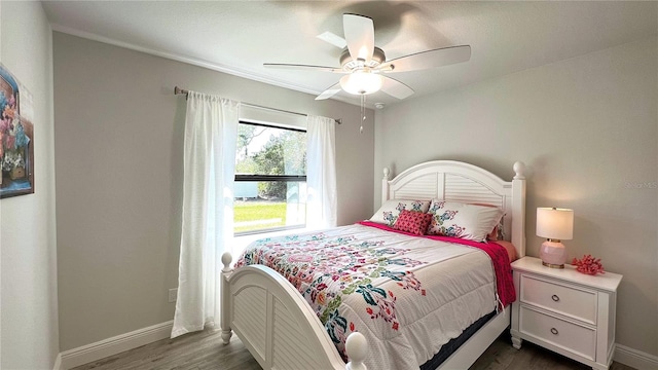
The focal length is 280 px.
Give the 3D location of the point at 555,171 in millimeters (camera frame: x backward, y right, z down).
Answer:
(-2436, 2002, -123)

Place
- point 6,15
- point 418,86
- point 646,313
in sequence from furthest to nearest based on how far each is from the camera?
1. point 418,86
2. point 646,313
3. point 6,15

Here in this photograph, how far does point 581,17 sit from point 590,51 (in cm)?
68

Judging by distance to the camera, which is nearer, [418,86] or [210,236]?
[210,236]

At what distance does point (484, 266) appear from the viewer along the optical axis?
199cm

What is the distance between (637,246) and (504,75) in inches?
69.9

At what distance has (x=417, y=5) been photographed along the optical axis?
5.43ft

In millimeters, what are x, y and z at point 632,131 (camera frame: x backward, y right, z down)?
(-2074, 2285, -406)

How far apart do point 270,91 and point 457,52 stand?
1.97 meters

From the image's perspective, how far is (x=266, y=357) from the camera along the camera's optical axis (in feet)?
5.66

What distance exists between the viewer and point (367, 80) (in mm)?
1836

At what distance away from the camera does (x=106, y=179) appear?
2.12m

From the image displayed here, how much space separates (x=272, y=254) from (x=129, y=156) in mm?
1426

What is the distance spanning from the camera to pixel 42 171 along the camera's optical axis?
5.58 ft

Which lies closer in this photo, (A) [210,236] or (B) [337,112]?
(A) [210,236]

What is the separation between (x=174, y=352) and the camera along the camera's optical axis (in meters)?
2.18

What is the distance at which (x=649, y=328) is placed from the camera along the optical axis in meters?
2.00

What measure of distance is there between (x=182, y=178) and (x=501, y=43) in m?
2.83

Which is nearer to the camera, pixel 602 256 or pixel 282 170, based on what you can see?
pixel 602 256

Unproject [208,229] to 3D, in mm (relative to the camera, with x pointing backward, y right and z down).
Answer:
(-2494, -1093, 404)

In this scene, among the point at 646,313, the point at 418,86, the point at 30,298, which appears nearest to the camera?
the point at 30,298

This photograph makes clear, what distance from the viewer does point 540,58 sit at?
2348mm

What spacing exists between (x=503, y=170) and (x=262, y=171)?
251 cm
